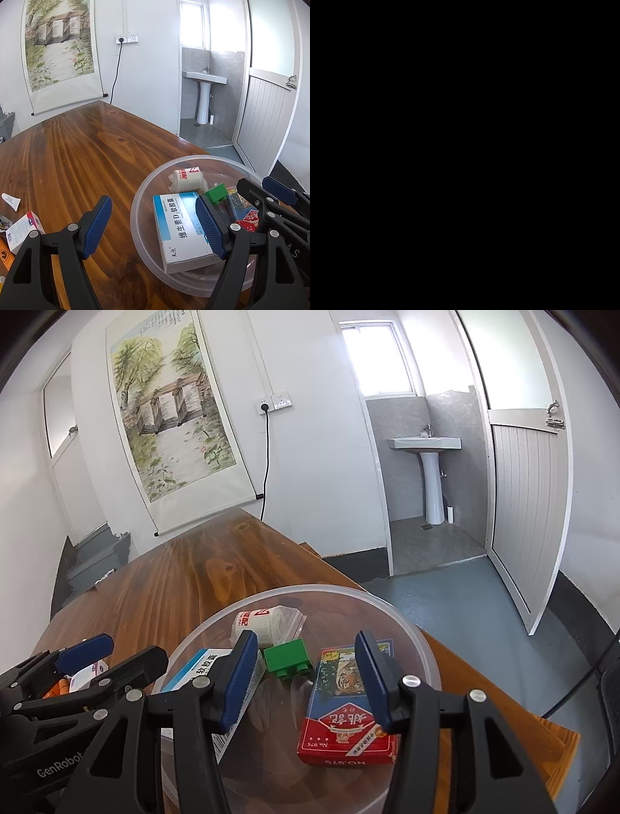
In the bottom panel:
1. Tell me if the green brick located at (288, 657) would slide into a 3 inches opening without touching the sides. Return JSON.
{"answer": true}
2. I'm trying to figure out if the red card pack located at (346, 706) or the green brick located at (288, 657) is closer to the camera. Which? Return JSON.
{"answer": "red card pack"}
